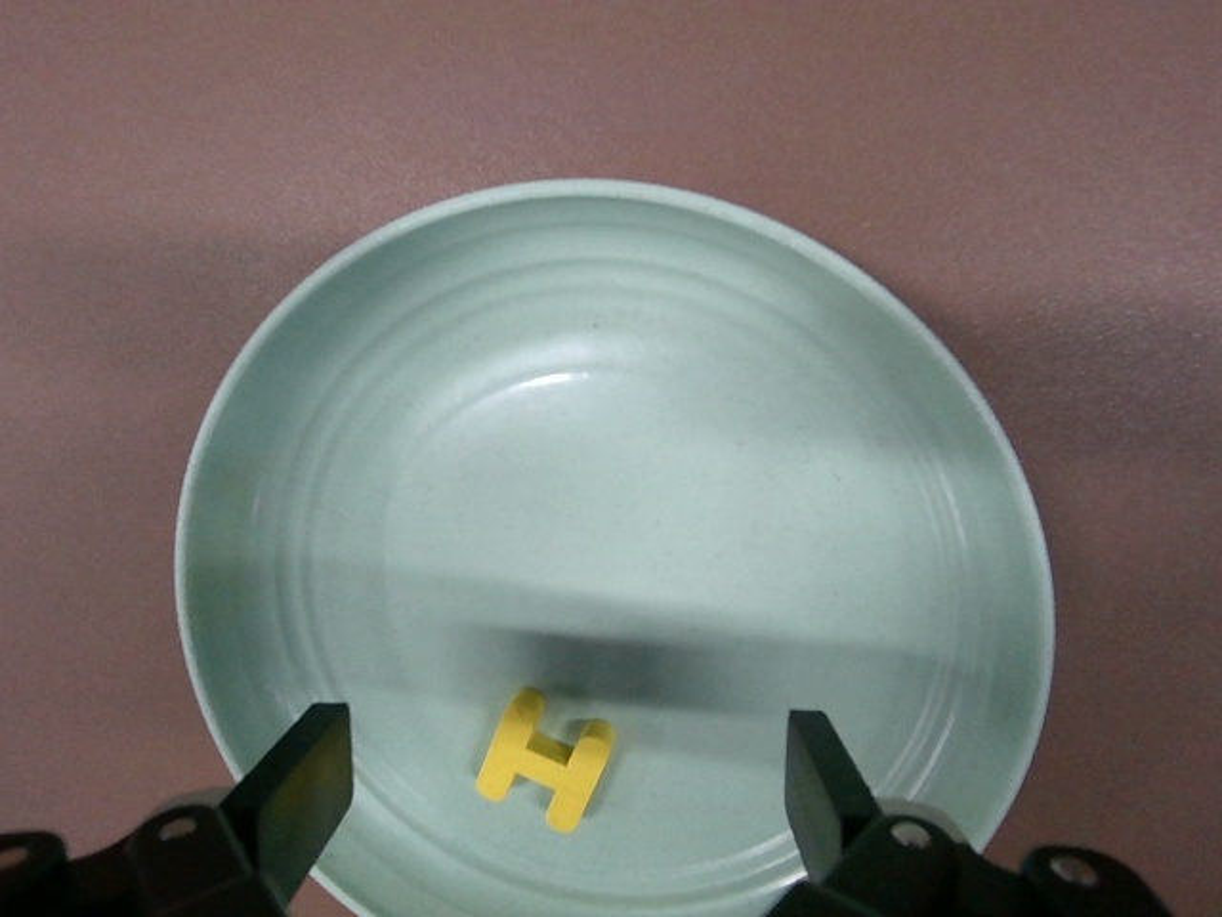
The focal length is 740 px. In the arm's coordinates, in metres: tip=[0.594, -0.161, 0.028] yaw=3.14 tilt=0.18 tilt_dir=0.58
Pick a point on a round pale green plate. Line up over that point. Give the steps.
Round pale green plate: pixel (600, 444)
Where the gripper would land: (595, 682)
Gap right in the picture ≈ 0.003 m
Gap up in the picture ≈ 0.064 m
Picture right, in the arm's axes = (cos(yaw), sin(yaw)) = (cos(3.14), sin(3.14)) = (-1.000, 0.002)
Picture up, in the arm's axes = (-sin(yaw), cos(yaw)) = (-0.002, -1.000)
Move = gap right · picture right + gap up · picture up = 0.003 · (-1.000, 0.002) + 0.064 · (-0.002, -1.000) = (-0.003, -0.064) m
Goal = tip + move = (0.594, -0.161) + (-0.003, -0.064) = (0.591, -0.225) m
Distance to move = √((-0.003)² + (-0.064)²) = 0.064 m
Already lined up (within 0.02 m)? 0.064 ≥ 0.02, so no
